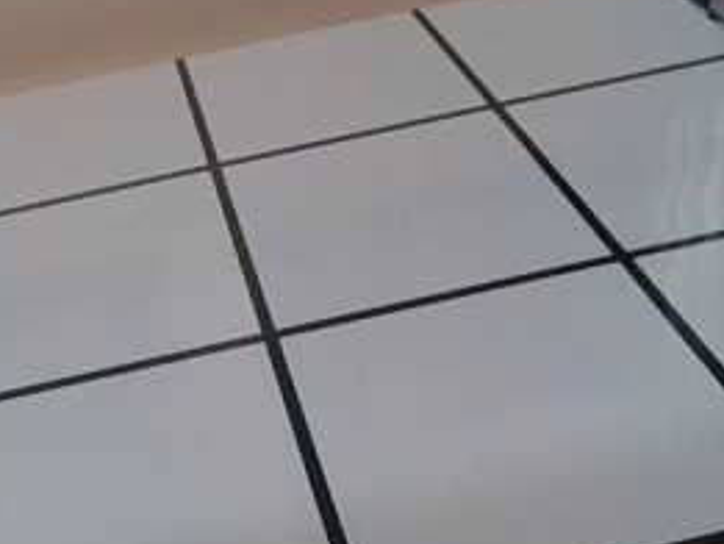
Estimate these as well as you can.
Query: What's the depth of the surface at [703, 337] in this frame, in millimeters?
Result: 283 millimeters.
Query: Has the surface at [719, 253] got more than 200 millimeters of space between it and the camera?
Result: Yes.
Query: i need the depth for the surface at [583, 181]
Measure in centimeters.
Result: 34.9 centimeters.
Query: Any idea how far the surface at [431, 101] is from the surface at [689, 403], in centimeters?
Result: 17.5 centimeters.
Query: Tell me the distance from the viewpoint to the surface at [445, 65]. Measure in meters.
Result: 0.426 meters.
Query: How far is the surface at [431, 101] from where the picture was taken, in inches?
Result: 15.9 inches.
